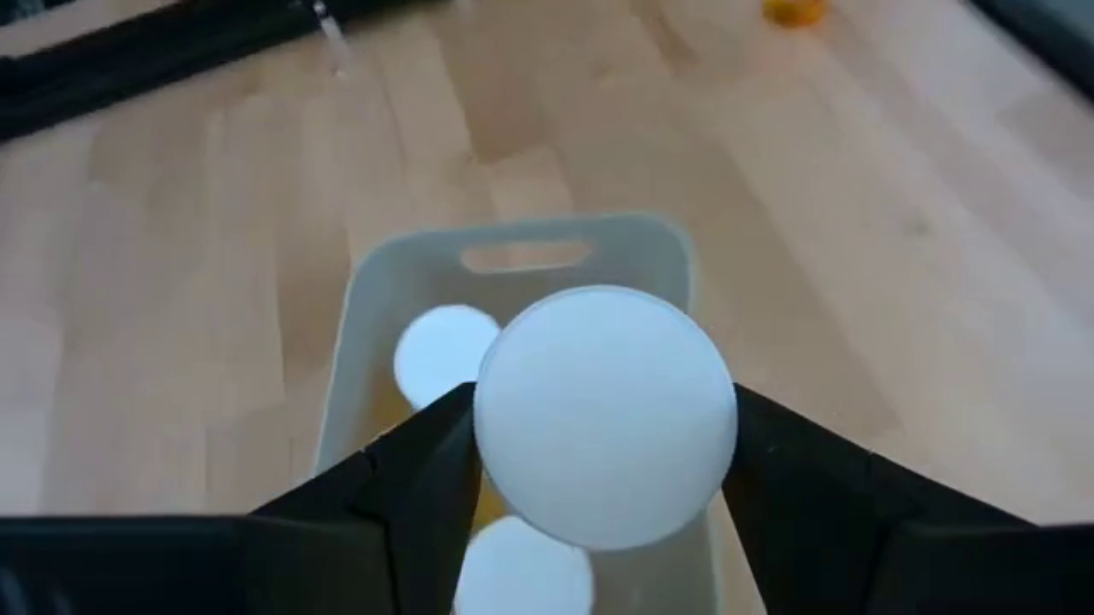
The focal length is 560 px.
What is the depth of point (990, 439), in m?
0.219
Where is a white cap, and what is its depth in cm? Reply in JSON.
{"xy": [605, 400], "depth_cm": 9.0}
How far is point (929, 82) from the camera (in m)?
0.309
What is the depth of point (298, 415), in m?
0.283
